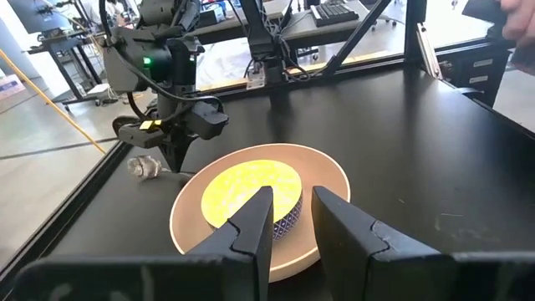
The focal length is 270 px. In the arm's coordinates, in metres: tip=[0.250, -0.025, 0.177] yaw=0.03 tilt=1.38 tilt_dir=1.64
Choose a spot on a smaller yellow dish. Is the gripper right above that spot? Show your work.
Smaller yellow dish: at (238, 182)
Spot straight below the gripper: below the image
Gap right in the image ≈ -0.072 m
Gap up in the image ≈ 0.184 m
Image right, in the arm's axes = (cos(yaw), sin(yaw)) = (cos(0.03), sin(0.03)) = (1.000, 0.030)
Image up, in the arm's axes = (-sin(yaw), cos(yaw)) = (-0.030, 1.000)
Move = gap right × image right + gap up × image up = -0.072 × (1.000, 0.030) + 0.184 × (-0.030, 1.000) = (-0.078, 0.182) m
New position = tip + move = (0.250, -0.025) + (-0.078, 0.182) = (0.172, 0.157) m
Length of the move = √((-0.078)² + 0.182²) = 0.198 m
Lined up (within 0.02 m)? 0.198 ≥ 0.02, so no
